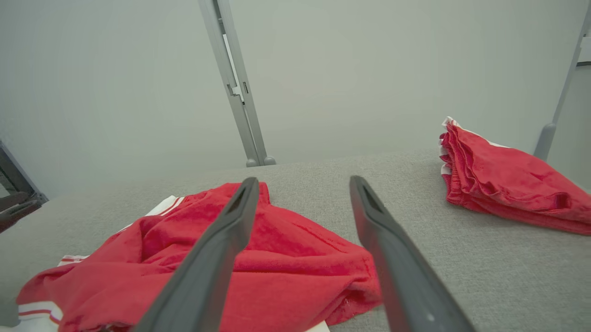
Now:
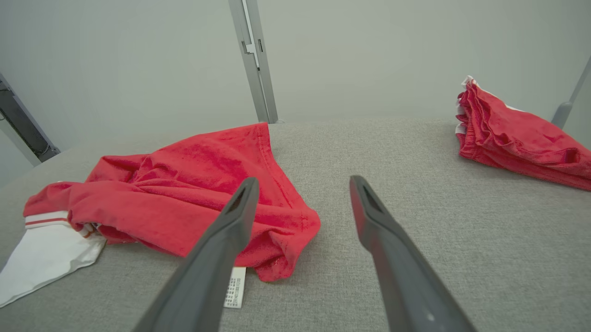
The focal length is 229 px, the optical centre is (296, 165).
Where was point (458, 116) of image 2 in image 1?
[441, 157]
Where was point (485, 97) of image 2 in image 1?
[467, 139]
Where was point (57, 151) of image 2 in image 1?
[43, 198]
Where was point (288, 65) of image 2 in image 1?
[274, 104]
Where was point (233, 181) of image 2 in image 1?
hidden
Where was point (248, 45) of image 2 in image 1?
[234, 87]
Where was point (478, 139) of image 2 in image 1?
[464, 186]
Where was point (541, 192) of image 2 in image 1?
[536, 241]
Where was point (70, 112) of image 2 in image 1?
[57, 158]
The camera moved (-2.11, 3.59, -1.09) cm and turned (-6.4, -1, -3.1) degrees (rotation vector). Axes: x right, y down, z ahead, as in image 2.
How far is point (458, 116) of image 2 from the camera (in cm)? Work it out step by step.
In image 1: (441, 157)
Lens distortion: small
Corrected for the turn = (441, 157) rotated by (6.4, 1, 3.1) degrees = (449, 139)
Disparity in y = 139 - 116 = 23 px
Pixels from centre = 139 - 165 = -26 px
Depth = (focal length * move down - pixels from centre * move ahead) / disparity = (229 * 3.59 - (-26) * (-1.09)) / 23 = (822.11 - 28.34) / 23 = 793.77 / 23 = 34.5 cm
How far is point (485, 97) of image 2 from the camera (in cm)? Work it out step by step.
In image 1: (467, 139)
Lens distortion: small
Corrected for the turn = (467, 139) rotated by (6.4, 1, 3.1) degrees = (478, 122)
Disparity in y = 122 - 97 = 25 px
Pixels from centre = 122 - 165 = -43 px
Depth = (focal length * move down - pixels from centre * move ahead) / disparity = (229 * 3.59 - (-43) * (-1.09)) / 25 = (822.11 - 46.87) / 25 = 775.24 / 25 = 31.0 cm
